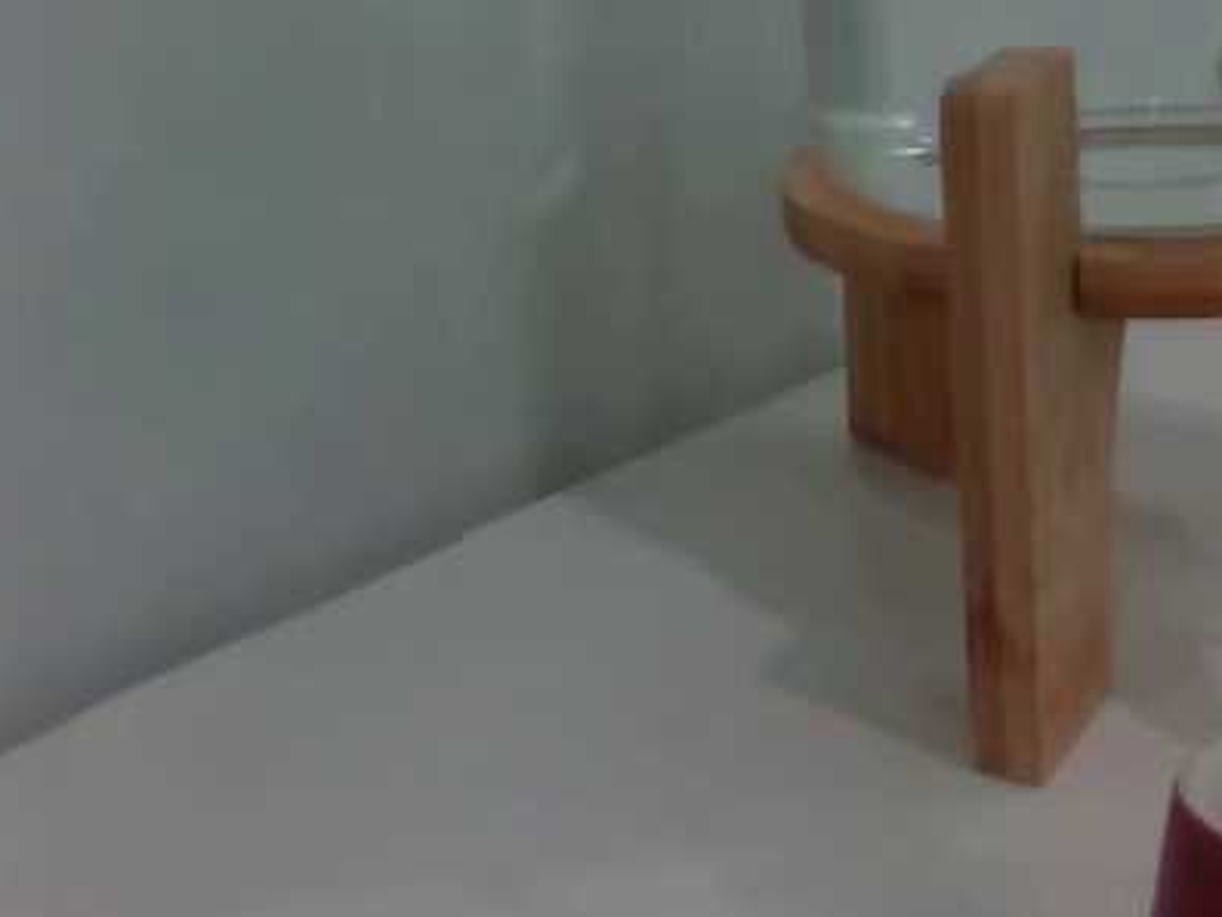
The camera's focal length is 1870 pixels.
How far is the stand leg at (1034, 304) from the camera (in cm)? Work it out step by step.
Physical size ≈ 14.1 cm
Endpoints: (1025, 50), (1052, 766)
Apparent size = √((1052 - 1025)² + (766 - 50)²) = 717 px
Depth = focal length × physical size / apparent size = 1870 × 14.1 / 717 = 36.8 cm
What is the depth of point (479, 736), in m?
0.411
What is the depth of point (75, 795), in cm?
40.8
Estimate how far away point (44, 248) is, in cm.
42.3
